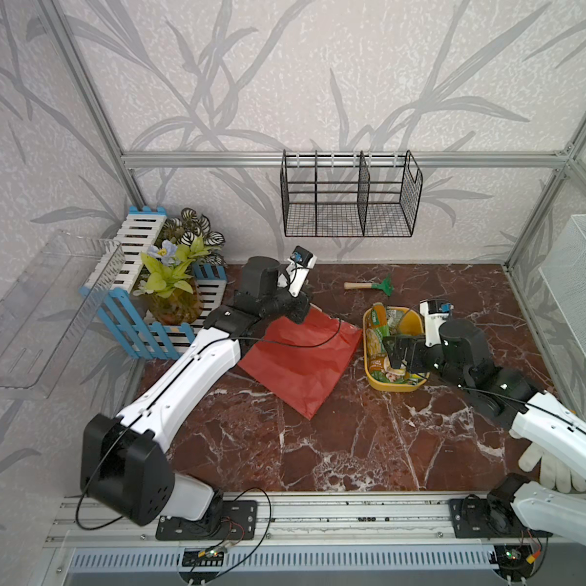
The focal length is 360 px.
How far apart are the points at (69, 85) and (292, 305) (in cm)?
70.1
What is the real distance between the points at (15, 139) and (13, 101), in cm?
6.7
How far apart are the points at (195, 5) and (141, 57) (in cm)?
17.0
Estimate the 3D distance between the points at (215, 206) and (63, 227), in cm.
41.6
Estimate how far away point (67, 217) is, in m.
0.80
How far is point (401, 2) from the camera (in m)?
0.73
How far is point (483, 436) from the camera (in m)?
0.87
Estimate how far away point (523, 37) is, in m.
0.78
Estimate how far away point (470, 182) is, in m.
1.05
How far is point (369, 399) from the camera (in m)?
0.93
